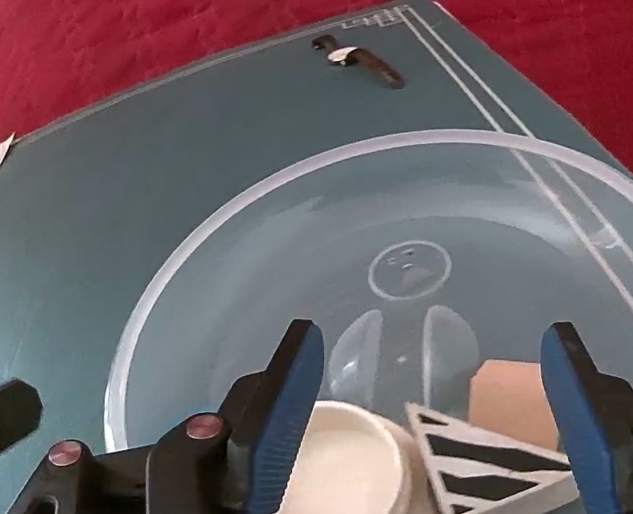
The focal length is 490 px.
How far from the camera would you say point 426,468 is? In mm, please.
135 mm
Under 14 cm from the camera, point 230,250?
No
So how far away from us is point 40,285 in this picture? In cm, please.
32.1 cm
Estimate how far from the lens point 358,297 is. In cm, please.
21.7 cm
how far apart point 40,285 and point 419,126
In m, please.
0.292 m
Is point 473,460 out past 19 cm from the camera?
No
